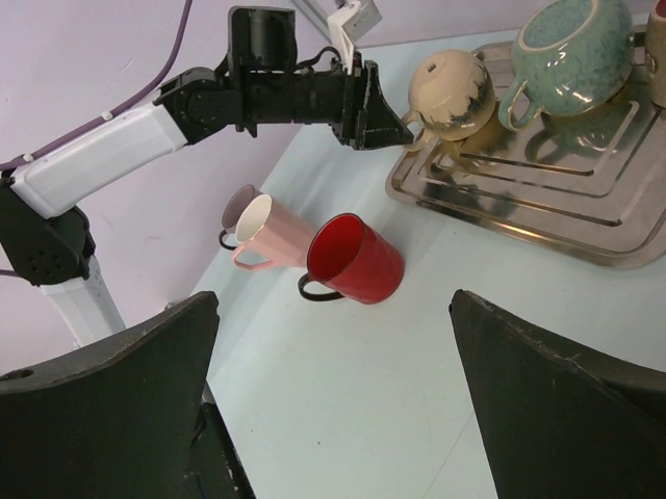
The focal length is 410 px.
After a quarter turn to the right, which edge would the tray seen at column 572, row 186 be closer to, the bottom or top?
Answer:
bottom
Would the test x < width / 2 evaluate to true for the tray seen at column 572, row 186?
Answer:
no
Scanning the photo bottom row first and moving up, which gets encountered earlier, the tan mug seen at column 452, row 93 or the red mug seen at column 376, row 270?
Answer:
the red mug
